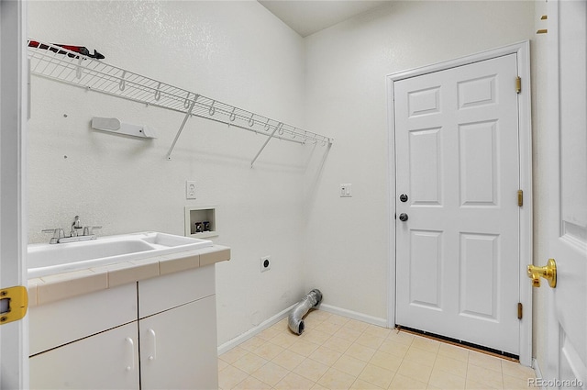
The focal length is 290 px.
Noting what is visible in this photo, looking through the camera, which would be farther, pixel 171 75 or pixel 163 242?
pixel 171 75

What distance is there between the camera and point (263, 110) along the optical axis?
2334 mm

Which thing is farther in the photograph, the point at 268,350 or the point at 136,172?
the point at 268,350

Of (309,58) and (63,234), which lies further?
(309,58)

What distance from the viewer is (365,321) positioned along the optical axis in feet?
7.89

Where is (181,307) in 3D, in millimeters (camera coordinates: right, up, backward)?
(-403, -405, -1032)

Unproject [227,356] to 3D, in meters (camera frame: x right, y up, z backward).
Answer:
(-0.44, -1.07, -1.91)

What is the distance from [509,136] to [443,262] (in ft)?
3.12

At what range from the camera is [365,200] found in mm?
2410

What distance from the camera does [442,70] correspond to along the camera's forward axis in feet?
6.81

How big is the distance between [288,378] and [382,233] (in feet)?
4.10

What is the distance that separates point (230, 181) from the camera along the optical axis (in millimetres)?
2043

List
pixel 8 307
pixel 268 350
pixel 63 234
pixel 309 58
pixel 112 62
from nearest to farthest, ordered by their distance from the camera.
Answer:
pixel 8 307 → pixel 63 234 → pixel 112 62 → pixel 268 350 → pixel 309 58

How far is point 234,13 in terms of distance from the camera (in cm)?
208

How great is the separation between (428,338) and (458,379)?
1.53ft

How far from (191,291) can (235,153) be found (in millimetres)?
1208

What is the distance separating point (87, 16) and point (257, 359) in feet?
6.88

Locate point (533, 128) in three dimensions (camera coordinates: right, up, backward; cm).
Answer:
(148, 41, -177)

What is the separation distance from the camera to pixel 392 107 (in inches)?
89.4

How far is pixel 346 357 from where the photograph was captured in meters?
1.89

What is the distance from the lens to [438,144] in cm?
209

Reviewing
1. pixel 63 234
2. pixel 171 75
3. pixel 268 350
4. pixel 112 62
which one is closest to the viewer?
pixel 63 234

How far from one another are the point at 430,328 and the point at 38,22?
9.35 ft
